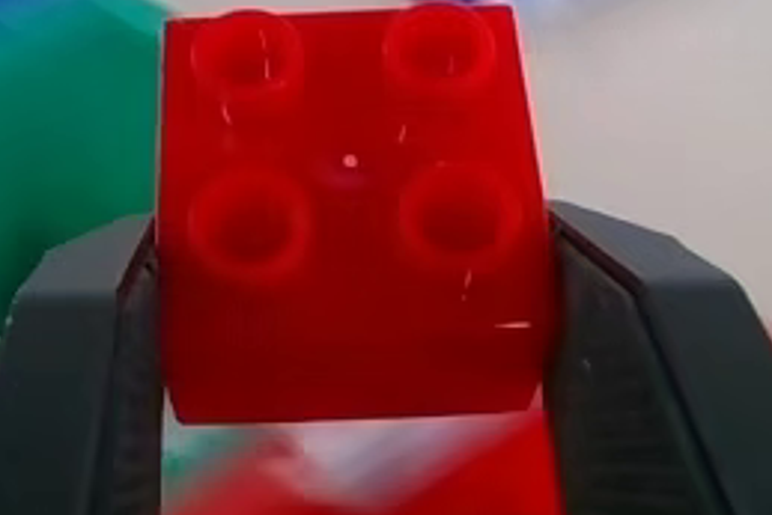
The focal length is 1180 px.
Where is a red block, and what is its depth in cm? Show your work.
Location: (353, 209)
Edges: (346, 13), (360, 417)
Apparent span = √((360 − 346)² + (417 − 13)²) = 404 px
Physical span ≈ 3.4 cm
Distance from the camera = focal length × physical span ÷ apparent span = 1180 × 3.4 ÷ 404 = 9.9 cm
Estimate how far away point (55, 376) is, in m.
0.069
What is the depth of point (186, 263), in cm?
9.2
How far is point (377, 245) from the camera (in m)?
0.092
